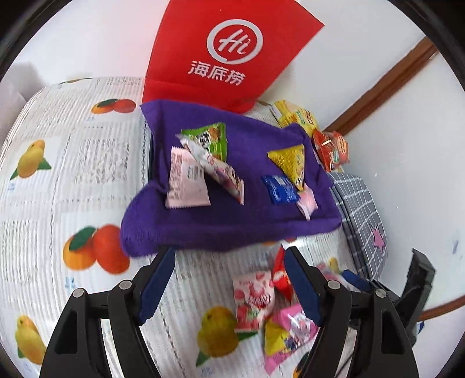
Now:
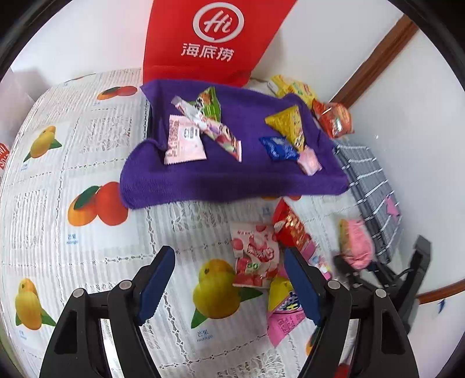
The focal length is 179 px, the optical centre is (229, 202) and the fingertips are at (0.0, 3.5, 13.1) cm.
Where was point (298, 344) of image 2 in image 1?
[287, 372]
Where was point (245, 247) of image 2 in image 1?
[246, 297]
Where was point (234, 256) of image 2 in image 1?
[234, 303]
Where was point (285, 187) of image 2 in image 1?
[285, 234]
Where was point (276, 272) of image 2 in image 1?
[271, 315]
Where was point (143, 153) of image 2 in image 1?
[145, 200]
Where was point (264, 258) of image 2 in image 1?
[261, 305]
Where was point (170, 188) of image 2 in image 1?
[174, 240]
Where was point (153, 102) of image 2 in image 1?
[155, 131]
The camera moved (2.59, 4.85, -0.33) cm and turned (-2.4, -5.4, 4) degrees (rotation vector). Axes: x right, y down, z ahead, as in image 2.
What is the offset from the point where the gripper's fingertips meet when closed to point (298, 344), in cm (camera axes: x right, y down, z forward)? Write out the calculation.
Same point in image 1: (287, 372)
Lens distortion: too large to triangulate
Estimated depth ≈ 16.3 cm
Right of the camera ≈ 8.9 cm
Down from the camera ≈ 18.2 cm
Offset = (right, down, depth) − fingertips = (8.9, 18.2, 16.3) − (0.0, 3.5, 13.1) = (8.9, 14.7, 3.2) cm
Between the fingers? no
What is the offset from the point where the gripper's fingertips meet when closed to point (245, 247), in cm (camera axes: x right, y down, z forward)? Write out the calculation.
Same point in image 1: (246, 297)
Lens distortion: too large to triangulate
Estimated depth ≈ 18.4 cm
Right of the camera = (x − centre x) × depth ÷ focal length = (245 − 229) × 18.4 ÷ 179 = 1.6 cm
Down from the camera = (y − centre y) × depth ÷ focal length = (247 − 202) × 18.4 ÷ 179 = 4.6 cm
Offset = (right, down, depth) − fingertips = (1.6, 4.6, 18.4) − (0.0, 3.5, 13.1) = (1.6, 1.1, 5.3) cm
Between the fingers? no
